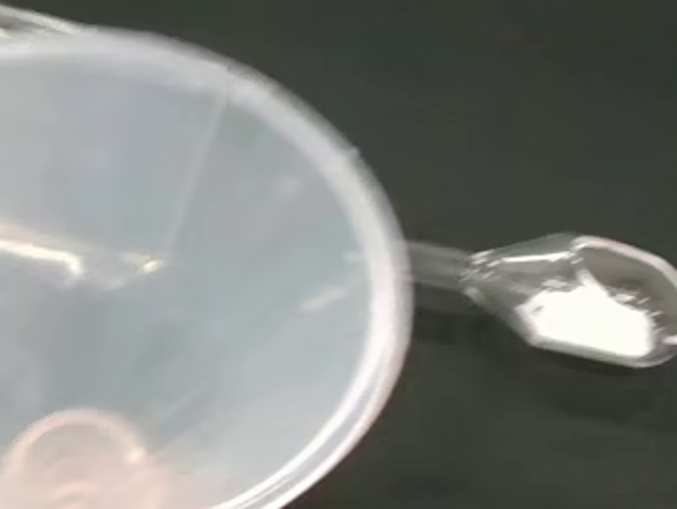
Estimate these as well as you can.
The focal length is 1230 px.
Input: Find which of the little white powder near (x=605, y=319) and the funnel near (x=73, y=272) lies farther from the camera.
Output: The little white powder.
Input: Find which of the spot at (x=519, y=370) and the spot at (x=641, y=165) lies farther from the camera.
Output: The spot at (x=641, y=165).
Input: Find which of the spot at (x=643, y=173) and the spot at (x=45, y=392) lies farther from the camera.
Output: The spot at (x=643, y=173).
Input: Can you tell how far the spot at (x=108, y=15) is from the camera?
Output: 444 millimeters.
Input: How far does the little white powder near (x=605, y=319) sit from the funnel near (x=73, y=272)?
Output: 208 millimeters.
Input: Find the distance between the spot at (x=477, y=104) and the camera.
Output: 450 millimeters.
